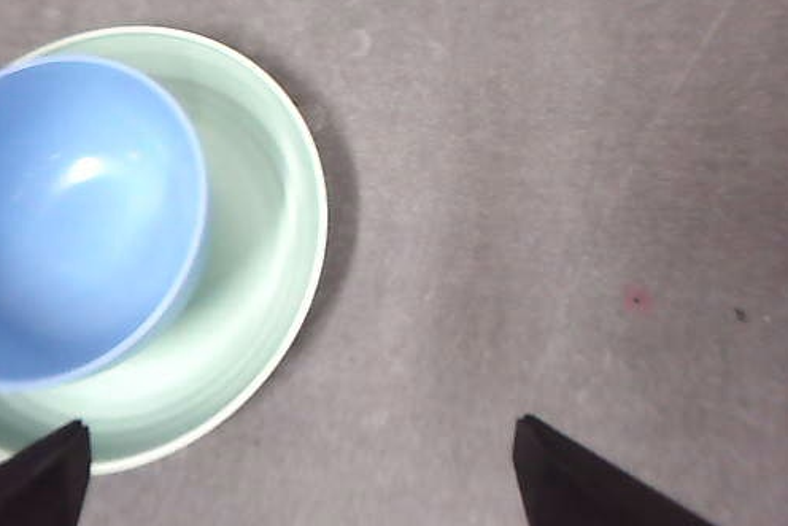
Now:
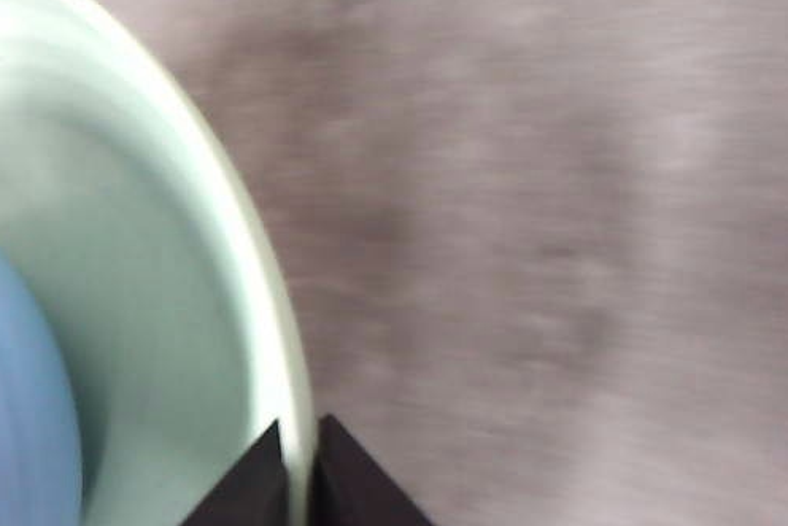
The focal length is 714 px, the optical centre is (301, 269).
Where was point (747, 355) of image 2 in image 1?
[387, 146]
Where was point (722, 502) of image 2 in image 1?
[376, 219]
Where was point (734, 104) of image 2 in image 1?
[380, 23]
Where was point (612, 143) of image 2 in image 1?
[320, 43]
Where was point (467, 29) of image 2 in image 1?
out of view
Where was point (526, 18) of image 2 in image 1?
out of view
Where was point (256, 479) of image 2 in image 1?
on the gripper
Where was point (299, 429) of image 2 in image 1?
moved
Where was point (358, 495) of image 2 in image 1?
on the gripper
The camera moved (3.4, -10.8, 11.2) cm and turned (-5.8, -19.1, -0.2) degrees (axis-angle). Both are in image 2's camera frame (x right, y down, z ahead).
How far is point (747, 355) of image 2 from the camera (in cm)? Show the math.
Same point in image 1: (387, 146)
Lens distortion: small
Corrected for the turn = (387, 146) rotated by (5.8, 19.1, 0.2) degrees = (655, 53)
Shift in y = 53 - 355 = -302 px
Pixels from centre = 53 - 269 = -216 px
Depth = (focal length * move down - pixels from centre * move ahead) / shift = (714 * (-10.8) - (-216) * 11.2) / (-302) = (-7711.2 - (-2419.2)) / (-302) = -5292 / (-302) = 17.5 cm
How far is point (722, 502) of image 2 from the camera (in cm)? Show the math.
Same point in image 1: (376, 219)
Lens distortion: small
Corrected for the turn = (376, 219) rotated by (5.8, 19.1, 0.2) degrees = (639, 137)
Shift in y = 137 - 502 = -365 px
Pixels from centre = 137 - 269 = -132 px
Depth = (focal length * move down - pixels from centre * move ahead) / shift = (714 * (-10.8) - (-132) * 11.2) / (-365) = (-7711.2 - (-1478.4)) / (-365) = -6232.8 / (-365) = 17.1 cm
